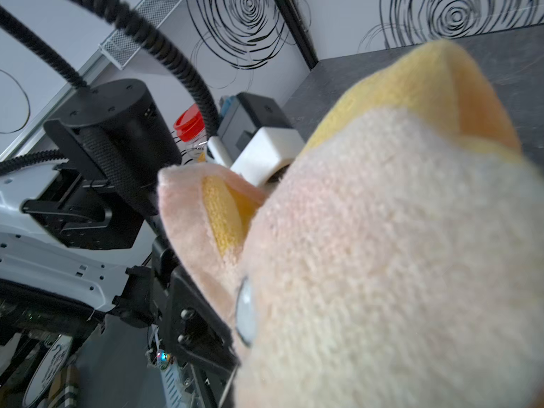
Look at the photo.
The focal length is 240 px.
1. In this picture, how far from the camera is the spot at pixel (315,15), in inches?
28.0 in
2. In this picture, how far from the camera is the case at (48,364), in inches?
29.1 in
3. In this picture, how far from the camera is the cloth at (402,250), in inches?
1.7 in
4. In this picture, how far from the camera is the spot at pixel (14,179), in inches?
8.9 in
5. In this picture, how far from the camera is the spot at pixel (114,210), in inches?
8.5 in
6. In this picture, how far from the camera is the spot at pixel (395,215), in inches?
1.8 in
